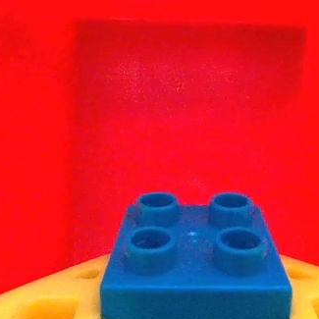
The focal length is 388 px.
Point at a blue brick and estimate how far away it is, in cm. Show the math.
Location: (195, 283)
Edge pixels: (103, 276), (288, 276)
Size in the image = 288 - 103 = 185 px
Real size: about 3.0 cm
Depth = focal length * real size / size in the image = 388 * 3.0 / 185 = 6.3 cm
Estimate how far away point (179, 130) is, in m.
0.163
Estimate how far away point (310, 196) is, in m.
0.157
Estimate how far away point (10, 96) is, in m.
0.104
